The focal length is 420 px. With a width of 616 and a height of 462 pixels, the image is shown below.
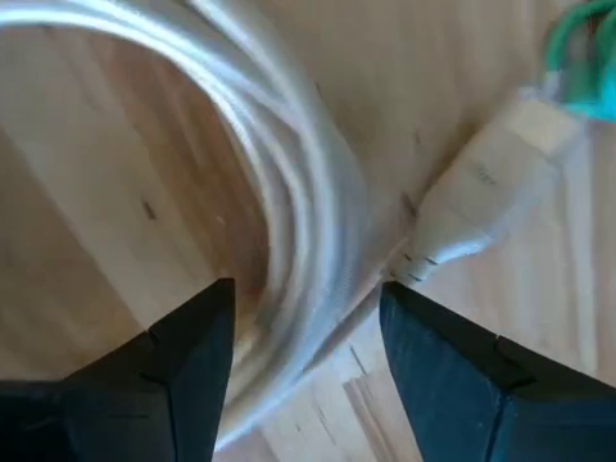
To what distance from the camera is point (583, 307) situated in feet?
0.47

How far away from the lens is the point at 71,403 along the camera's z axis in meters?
0.03

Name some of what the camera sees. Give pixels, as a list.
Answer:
- coiled white cable (285, 167)

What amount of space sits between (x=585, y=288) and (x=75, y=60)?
0.522 feet

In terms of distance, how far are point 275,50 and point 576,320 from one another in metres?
0.13

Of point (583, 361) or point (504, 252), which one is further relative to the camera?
point (583, 361)

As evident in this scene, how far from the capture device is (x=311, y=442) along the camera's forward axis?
0.15 m

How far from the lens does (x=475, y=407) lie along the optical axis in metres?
0.07

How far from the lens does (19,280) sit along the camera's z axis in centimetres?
10.0

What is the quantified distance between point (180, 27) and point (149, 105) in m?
0.02

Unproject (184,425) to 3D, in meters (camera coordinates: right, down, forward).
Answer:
(-0.019, 0.030, 0.061)

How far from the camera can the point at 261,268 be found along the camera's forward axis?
0.369 ft

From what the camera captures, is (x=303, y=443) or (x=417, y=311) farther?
(x=303, y=443)

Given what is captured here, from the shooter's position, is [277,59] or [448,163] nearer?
[277,59]

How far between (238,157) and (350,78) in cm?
3.2

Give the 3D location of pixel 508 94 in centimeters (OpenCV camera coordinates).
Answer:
(4.9, -3.4, 10.7)

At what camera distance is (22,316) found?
0.10m

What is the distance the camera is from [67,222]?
0.10 metres
